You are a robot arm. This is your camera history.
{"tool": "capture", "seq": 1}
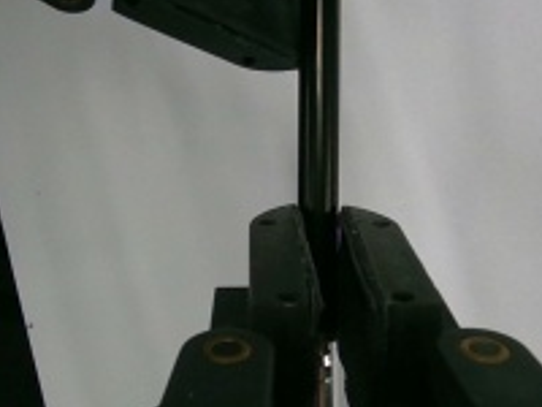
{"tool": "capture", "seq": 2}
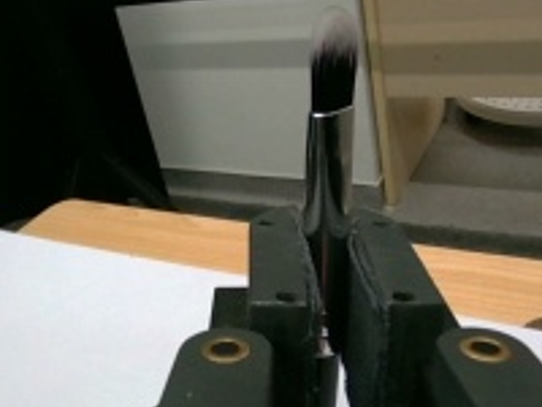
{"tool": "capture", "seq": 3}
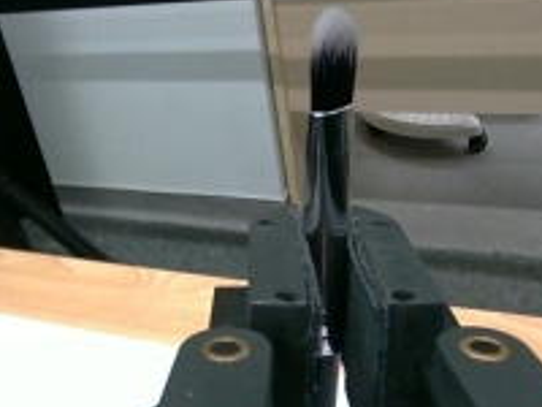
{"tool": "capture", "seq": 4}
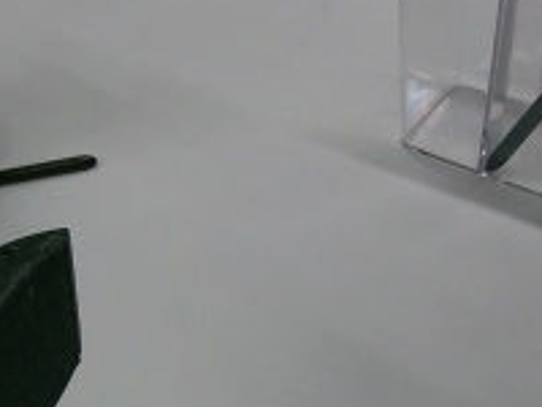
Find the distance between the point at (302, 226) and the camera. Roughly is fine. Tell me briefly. Depth: 10 inches.
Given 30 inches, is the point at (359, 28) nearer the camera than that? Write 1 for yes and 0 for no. 1
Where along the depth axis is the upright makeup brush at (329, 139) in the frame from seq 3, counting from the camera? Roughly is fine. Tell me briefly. 4 inches.
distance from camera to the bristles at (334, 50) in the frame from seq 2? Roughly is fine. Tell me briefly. It's roughly 3 inches from the lens.
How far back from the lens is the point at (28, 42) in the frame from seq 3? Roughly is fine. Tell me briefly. The depth is 62 inches.
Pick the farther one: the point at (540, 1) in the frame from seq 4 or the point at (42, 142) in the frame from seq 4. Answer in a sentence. The farther one is the point at (42, 142) in the frame from seq 4.
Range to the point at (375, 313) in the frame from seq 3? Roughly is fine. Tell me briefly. 3 inches or so.
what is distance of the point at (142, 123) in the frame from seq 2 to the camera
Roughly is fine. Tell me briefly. Roughly 63 inches.
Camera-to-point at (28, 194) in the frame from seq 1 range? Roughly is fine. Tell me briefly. I'd say 8 inches.
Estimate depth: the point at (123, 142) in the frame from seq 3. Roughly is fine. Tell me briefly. Its depth is about 65 inches.
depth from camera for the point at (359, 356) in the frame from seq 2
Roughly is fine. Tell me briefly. Its depth is about 3 inches.
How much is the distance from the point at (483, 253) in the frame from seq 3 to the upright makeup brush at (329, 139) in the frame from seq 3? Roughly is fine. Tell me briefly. Looks like 56 inches.
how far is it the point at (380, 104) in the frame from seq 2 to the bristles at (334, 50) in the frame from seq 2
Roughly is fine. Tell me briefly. It comes to 57 inches.
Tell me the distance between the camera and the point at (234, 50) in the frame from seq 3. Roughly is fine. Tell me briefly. I'd estimate 55 inches.
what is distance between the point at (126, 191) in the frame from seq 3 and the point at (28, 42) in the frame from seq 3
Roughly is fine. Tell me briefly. Roughly 19 inches in a straight line.
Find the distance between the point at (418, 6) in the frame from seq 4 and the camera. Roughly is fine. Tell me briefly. About 9 inches from the camera.
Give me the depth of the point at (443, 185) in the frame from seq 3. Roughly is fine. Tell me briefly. Looks like 66 inches.
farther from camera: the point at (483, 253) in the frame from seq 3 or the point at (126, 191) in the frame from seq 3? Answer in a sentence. My answer is the point at (126, 191) in the frame from seq 3.
